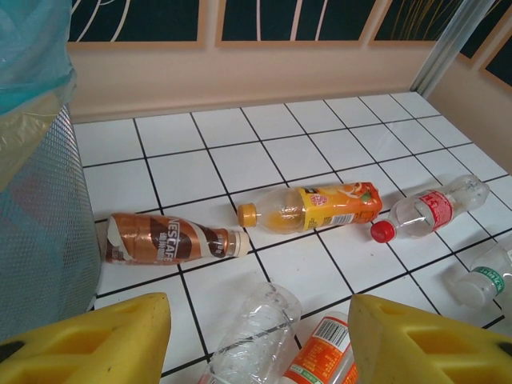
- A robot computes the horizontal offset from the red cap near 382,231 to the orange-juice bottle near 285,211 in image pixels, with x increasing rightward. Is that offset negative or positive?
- negative
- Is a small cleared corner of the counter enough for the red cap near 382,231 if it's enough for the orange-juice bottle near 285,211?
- yes
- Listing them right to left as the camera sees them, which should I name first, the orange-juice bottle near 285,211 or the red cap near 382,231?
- the red cap
